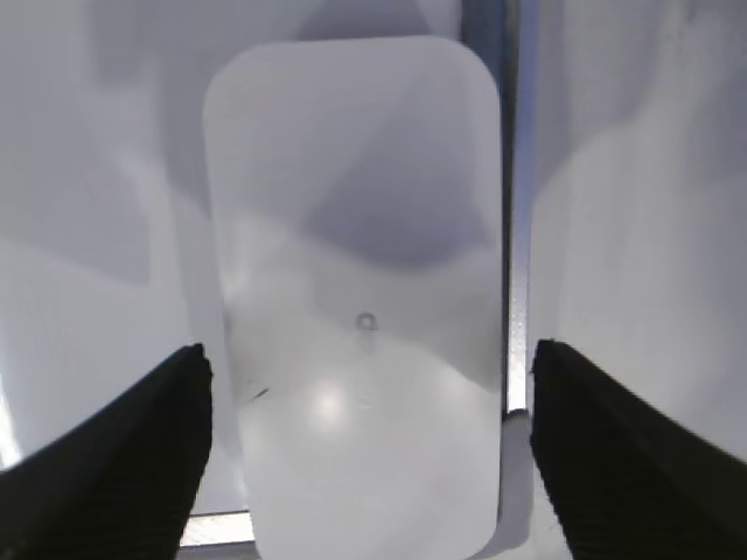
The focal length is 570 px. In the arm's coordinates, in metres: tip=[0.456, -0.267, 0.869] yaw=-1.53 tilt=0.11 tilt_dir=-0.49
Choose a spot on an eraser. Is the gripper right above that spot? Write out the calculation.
Eraser: pixel (356, 268)
Spot straight below the gripper: (367, 355)
Gap right in the image: about -0.002 m
Gap up in the image: about 0.020 m
Image right, in the arm's axes = (cos(yaw), sin(yaw)) = (cos(-1.53), sin(-1.53)) = (0.041, -0.999)
Image up, in the arm's axes = (-sin(yaw), cos(yaw)) = (0.999, 0.041)
Move = gap right * image right + gap up * image up = -0.002 * (0.041, -0.999) + 0.020 * (0.999, 0.041) = (0.020, 0.003) m
New position = tip + move = (0.456, -0.267) + (0.020, 0.003) = (0.476, -0.264) m
Distance to move = sqrt(0.020^2 + 0.003^2) = 0.02022 m
Lined up (within 0.02 m)? 0.02022 >= 0.02, so no
